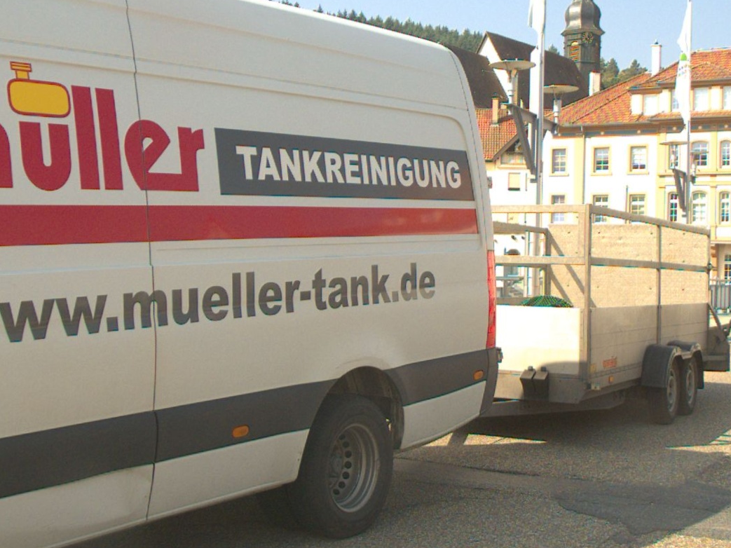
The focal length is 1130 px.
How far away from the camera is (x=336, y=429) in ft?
18.7

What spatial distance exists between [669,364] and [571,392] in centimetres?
164

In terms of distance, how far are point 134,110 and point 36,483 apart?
57.4 inches

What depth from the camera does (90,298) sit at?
14.3ft

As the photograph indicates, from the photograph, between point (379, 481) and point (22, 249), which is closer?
point (22, 249)

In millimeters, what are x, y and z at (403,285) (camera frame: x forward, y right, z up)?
(5952, 198, -59)

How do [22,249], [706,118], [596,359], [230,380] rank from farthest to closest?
[706,118], [596,359], [230,380], [22,249]

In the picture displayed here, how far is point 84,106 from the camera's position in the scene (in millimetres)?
4374

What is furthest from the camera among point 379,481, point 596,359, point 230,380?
point 596,359

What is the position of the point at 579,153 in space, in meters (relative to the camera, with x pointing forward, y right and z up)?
(73.31, 13.93, 7.46)

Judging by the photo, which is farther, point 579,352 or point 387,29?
point 579,352

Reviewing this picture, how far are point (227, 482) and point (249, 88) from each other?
1.71m

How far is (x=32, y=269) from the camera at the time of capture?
4.19m

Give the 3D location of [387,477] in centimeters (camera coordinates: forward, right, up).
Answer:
(608, 12, -103)

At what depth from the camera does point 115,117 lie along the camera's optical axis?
14.9 ft

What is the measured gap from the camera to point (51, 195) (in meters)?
4.28

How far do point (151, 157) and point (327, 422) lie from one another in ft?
5.22

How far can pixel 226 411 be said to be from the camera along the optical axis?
4936 millimetres

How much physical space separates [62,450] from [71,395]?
0.64 feet

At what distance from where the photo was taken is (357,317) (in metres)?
5.76

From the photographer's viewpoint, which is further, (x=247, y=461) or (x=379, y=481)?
(x=379, y=481)

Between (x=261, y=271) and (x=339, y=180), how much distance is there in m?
0.74

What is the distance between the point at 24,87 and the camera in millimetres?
4181
